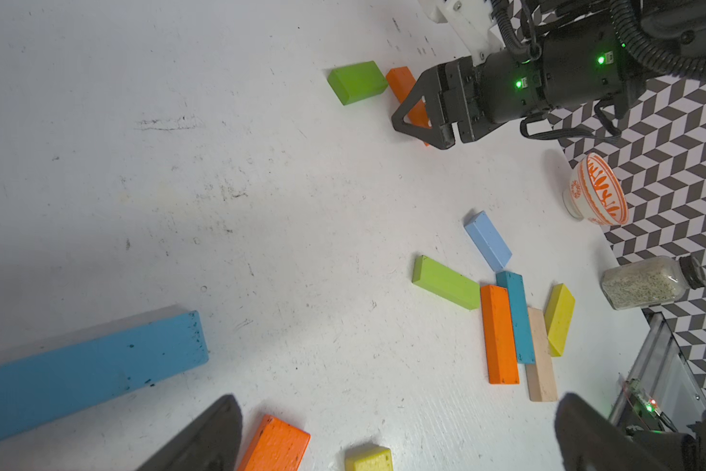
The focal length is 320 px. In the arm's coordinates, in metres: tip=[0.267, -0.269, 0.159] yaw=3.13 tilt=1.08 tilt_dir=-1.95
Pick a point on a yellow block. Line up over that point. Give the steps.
Yellow block: at (370, 466)
Where the gripper would land: (259, 404)
Error right in the picture ≈ 0.073 m
Error up in the picture ≈ -0.033 m
Picture right, in the arm's axes = (cos(yaw), sin(yaw)) = (cos(3.13), sin(3.13)) = (-1.000, 0.012)
Picture up, in the arm's axes = (-sin(yaw), cos(yaw)) = (-0.012, -1.000)
Move = error right × picture right + error up × picture up = 0.073 × (-1.000, 0.012) + (-0.033) × (-0.012, -1.000) = (-0.073, 0.034) m
New position = tip + move = (0.267, -0.269) + (-0.073, 0.034) = (0.194, -0.235) m
Length of the move = √((-0.073)² + 0.034²) = 0.081 m
Lined up before moving (within 0.02 m)? 0.081 ≥ 0.02, so no
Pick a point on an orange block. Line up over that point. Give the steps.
Orange block: at (270, 454)
Where the gripper would land: (259, 404)
Error right in the picture ≈ 0.007 m
Error up in the picture ≈ -0.023 m
Picture right, in the arm's axes = (cos(yaw), sin(yaw)) = (cos(3.13), sin(3.13)) = (-1.000, 0.012)
Picture up, in the arm's axes = (-sin(yaw), cos(yaw)) = (-0.012, -1.000)
Move = error right × picture right + error up × picture up = 0.007 × (-1.000, 0.012) + (-0.023) × (-0.012, -1.000) = (-0.007, 0.023) m
New position = tip + move = (0.267, -0.269) + (-0.007, 0.023) = (0.260, -0.246) m
Length of the move = √((-0.007)² + 0.023²) = 0.024 m
Lined up before moving (within 0.02 m)? 0.024 ≥ 0.02, so no
